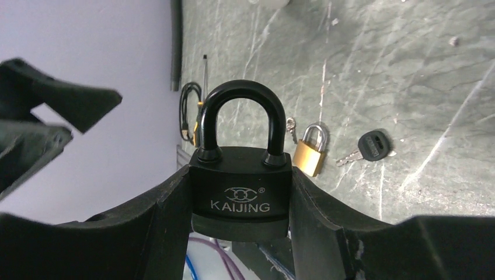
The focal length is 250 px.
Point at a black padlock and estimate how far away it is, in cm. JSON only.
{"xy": [241, 175], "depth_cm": 12.1}
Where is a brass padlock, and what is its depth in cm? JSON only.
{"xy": [308, 154], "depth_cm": 29.0}
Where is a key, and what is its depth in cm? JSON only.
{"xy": [372, 151], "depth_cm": 23.1}
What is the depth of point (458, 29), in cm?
17.4
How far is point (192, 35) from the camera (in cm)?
58.4
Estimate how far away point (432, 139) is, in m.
0.193
